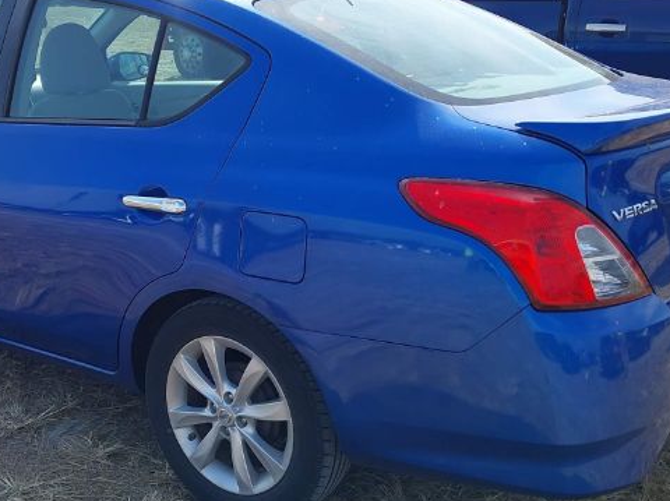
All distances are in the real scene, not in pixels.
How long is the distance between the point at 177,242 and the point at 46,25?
3.41 ft

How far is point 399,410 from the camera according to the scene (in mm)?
2403

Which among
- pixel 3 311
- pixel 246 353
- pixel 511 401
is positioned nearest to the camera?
pixel 511 401

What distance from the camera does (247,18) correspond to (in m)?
2.71

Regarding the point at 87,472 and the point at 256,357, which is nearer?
the point at 256,357

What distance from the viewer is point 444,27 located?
317 cm

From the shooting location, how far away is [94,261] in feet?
9.42

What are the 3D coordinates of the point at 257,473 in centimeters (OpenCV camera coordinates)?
(-22, 64, 278)

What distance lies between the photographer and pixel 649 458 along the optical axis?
7.87 feet

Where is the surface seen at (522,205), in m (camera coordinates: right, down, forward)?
(0.42, -0.10, 2.22)

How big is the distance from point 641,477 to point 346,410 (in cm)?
72

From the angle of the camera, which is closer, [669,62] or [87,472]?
[87,472]

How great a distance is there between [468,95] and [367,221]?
54 cm

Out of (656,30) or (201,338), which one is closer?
(201,338)

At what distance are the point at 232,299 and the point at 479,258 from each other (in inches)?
28.6

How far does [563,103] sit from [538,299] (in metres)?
0.75

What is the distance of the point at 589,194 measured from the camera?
226 centimetres

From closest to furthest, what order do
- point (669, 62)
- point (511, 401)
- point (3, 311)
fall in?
1. point (511, 401)
2. point (3, 311)
3. point (669, 62)

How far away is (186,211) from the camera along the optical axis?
2627 millimetres

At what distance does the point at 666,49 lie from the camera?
6.26 m

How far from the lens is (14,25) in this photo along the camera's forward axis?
3204 millimetres

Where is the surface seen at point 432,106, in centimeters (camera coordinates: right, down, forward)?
(24, -36, 245)

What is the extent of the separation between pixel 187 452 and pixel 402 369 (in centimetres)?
85
